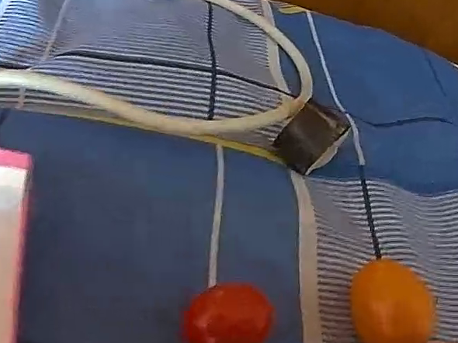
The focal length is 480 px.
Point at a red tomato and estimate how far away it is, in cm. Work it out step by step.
Pixel: (227, 323)
Endpoints: (184, 333), (272, 307)
Size in pixels = sqrt((272 - 184)^2 + (333 - 307)^2) = 92 px
Real size: about 3.0 cm
Depth = focal length * real size / size in pixels = 480 * 3.0 / 92 = 15.7 cm
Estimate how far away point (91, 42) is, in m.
0.235
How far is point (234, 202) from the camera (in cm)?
20.0
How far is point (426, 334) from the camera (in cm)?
16.5
